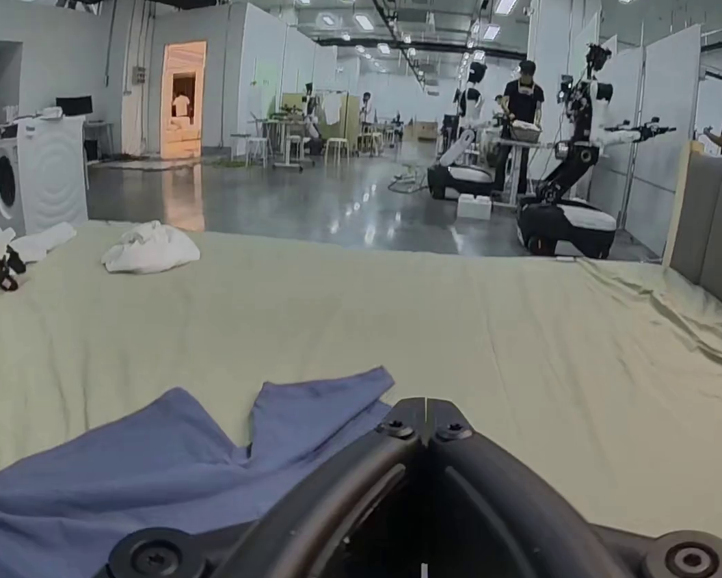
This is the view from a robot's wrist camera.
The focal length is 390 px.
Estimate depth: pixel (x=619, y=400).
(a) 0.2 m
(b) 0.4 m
(b) 0.4 m

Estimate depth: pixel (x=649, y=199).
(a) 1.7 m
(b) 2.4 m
(b) 2.4 m

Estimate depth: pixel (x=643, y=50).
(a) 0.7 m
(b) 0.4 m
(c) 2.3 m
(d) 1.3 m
(c) 2.3 m

